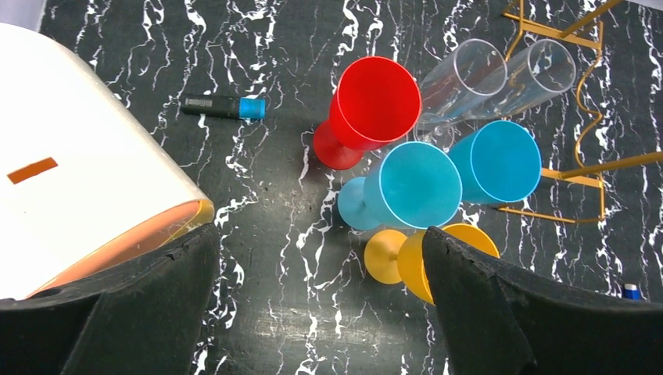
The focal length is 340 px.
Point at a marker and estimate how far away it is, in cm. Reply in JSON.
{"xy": [217, 105], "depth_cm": 43.4}
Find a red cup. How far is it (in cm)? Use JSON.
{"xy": [376, 101], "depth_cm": 37.1}
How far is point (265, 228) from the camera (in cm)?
43.9
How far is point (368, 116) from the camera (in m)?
0.393
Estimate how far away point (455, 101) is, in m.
0.314
